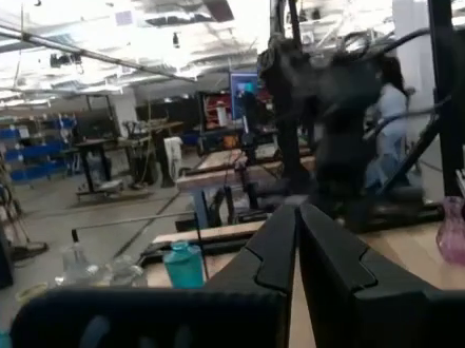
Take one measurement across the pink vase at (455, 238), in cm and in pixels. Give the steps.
True size ~ 11.2 cm
Edges: (455, 197), (455, 263)
Size in the image = 263 - 197 = 66 px
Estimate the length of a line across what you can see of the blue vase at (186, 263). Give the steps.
True size ~ 6.4 cm
Edges: (166, 265), (202, 263)
Size in the image = sqrt((202 - 166)**2 + (265 - 263)**2) = 36 px
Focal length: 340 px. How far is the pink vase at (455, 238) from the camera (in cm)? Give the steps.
Depth = focal length * true size / size in the image = 340 * 11.2 / 66 = 57.7 cm
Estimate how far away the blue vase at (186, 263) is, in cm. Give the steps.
Depth = focal length * true size / size in the image = 340 * 6.4 / 36 = 60.4 cm
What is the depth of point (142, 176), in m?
5.454
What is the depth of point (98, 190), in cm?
538.7
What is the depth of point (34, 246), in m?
3.566
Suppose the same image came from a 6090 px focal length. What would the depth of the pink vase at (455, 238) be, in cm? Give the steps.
Depth = focal length * true size / size in the image = 6090 * 11.2 / 66 = 1033.5 cm
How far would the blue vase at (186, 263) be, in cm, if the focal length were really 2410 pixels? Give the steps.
Depth = focal length * true size / size in the image = 2410 * 6.4 / 36 = 428.4 cm
